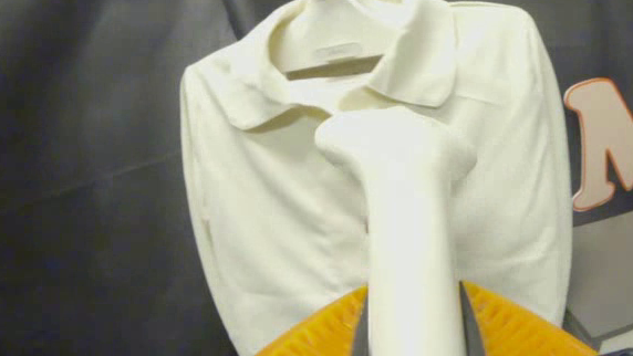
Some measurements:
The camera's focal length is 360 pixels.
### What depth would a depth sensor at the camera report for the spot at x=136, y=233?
approximately 51.8 cm

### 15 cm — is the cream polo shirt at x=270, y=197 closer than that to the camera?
no

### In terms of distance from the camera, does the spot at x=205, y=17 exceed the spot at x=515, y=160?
yes

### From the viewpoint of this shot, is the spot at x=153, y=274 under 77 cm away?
yes

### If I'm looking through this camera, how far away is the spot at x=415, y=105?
approximately 30.4 cm

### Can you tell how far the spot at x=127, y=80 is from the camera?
approximately 52.7 cm

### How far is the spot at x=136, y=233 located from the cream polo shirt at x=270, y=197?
approximately 29.9 cm

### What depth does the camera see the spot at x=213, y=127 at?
approximately 37.7 cm

